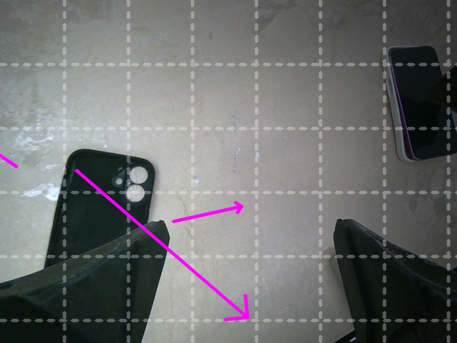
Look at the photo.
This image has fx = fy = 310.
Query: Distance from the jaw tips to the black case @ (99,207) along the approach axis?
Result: About 8.4 cm.
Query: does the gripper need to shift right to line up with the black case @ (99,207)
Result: No.
